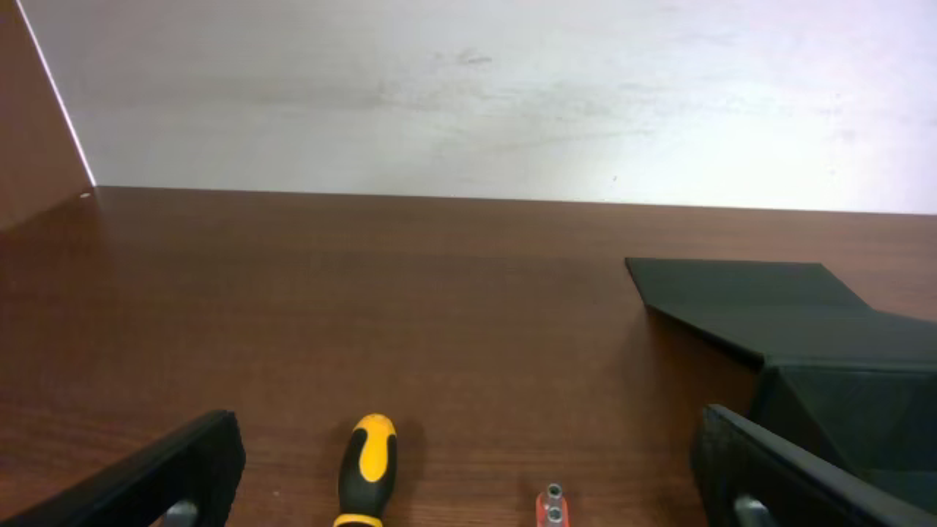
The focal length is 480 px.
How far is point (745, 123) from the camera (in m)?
0.565
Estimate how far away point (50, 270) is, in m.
0.463
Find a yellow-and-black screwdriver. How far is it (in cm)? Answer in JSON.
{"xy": [369, 461], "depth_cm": 24.8}
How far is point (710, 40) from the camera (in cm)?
52.2
